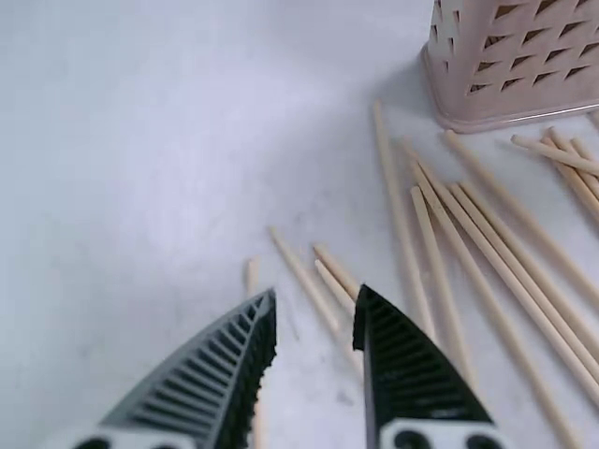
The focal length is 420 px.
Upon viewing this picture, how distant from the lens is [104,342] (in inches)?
8.14

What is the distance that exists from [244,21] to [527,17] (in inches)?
6.12

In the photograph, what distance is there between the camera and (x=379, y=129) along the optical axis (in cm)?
22.4

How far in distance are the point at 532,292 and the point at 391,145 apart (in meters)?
0.095

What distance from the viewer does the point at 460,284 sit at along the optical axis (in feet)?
0.639

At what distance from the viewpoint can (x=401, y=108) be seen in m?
0.226

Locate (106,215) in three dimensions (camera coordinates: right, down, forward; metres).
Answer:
(-0.099, -0.002, 0.230)

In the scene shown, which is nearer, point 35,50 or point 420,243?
point 420,243

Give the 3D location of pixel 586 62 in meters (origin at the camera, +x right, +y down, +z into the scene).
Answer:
(0.130, -0.069, 0.187)

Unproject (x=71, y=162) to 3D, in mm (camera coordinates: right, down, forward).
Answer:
(-125, -32, 243)

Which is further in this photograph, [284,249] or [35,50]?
[35,50]

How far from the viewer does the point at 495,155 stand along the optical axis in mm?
212

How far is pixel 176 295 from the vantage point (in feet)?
0.689

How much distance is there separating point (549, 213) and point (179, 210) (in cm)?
18.2

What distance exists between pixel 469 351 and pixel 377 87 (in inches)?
5.51

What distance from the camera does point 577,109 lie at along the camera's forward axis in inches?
8.42

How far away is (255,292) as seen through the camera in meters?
0.205

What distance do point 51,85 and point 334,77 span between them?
0.174 meters

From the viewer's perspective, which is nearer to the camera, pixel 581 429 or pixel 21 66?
pixel 581 429

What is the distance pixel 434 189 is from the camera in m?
0.210

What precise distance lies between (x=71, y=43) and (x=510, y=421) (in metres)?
0.316
